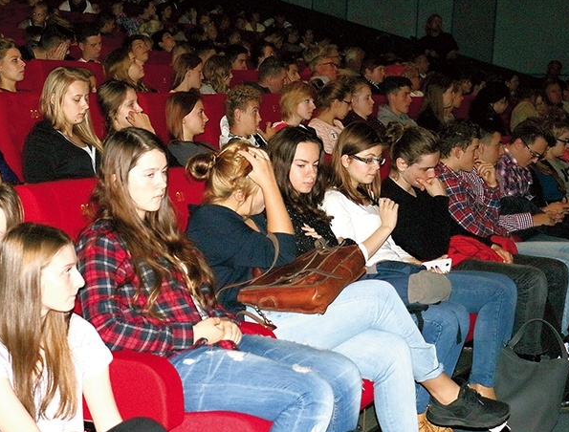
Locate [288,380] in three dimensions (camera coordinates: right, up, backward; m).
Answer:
(0.01, -0.38, -1.86)

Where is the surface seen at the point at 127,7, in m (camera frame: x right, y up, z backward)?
(-1.64, 2.18, -8.34)

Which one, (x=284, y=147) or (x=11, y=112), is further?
(x=11, y=112)

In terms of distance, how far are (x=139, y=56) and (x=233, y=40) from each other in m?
2.69

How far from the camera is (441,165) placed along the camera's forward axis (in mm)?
3484

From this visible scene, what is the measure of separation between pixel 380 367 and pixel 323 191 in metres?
0.77

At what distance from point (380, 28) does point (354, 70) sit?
12.7 ft

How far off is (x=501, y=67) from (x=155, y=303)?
29.7ft

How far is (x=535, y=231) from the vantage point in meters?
3.91

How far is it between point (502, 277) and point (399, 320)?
786mm

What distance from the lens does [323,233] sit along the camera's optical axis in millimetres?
2648

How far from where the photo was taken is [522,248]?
146 inches

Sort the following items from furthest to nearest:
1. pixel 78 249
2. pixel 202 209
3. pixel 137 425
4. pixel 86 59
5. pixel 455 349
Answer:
pixel 86 59
pixel 455 349
pixel 202 209
pixel 78 249
pixel 137 425

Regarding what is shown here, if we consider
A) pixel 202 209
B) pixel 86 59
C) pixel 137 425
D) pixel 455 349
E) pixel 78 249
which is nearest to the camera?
pixel 137 425

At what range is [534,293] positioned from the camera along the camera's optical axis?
309 centimetres

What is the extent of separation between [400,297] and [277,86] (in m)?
2.88

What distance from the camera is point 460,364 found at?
3317mm

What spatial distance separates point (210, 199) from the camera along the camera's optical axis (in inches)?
89.7

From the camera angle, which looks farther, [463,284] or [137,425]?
[463,284]

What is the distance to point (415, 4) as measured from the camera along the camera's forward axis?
1043 centimetres

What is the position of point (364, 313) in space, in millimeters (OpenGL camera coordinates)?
(233, -285, -2322)

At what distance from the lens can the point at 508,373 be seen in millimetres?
2756

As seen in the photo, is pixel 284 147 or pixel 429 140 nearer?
pixel 284 147
